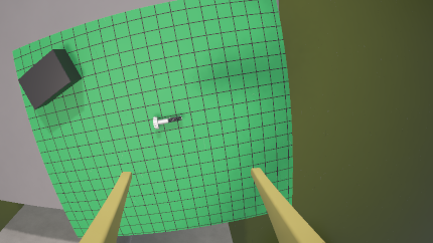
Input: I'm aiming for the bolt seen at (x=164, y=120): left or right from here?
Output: left
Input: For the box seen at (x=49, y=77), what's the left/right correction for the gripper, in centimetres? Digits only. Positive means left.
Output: +19.4
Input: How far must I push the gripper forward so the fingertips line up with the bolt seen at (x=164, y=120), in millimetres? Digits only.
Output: 194
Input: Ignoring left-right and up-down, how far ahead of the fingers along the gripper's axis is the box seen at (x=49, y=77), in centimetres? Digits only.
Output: 17.3
